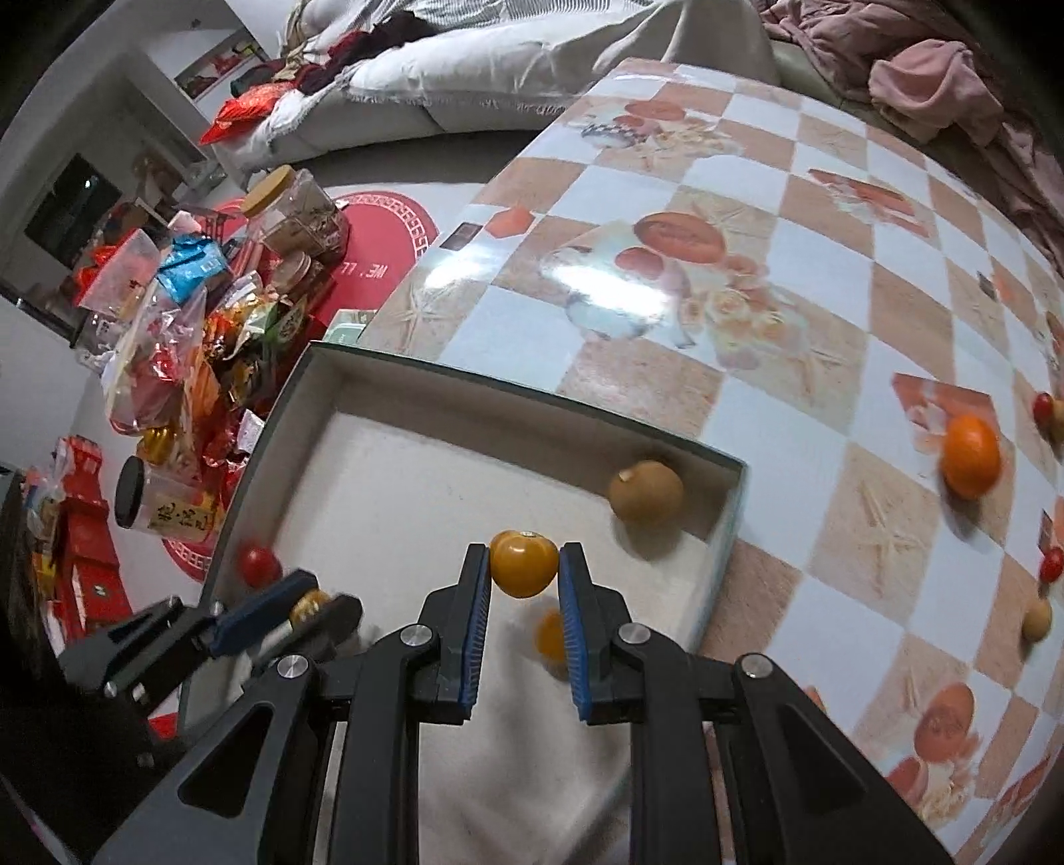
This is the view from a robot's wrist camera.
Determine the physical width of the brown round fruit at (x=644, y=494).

2.6 cm

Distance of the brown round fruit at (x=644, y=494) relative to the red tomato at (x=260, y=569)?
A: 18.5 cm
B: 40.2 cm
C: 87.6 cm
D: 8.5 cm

A

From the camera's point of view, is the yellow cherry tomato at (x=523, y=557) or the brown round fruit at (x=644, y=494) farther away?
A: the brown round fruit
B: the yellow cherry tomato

A

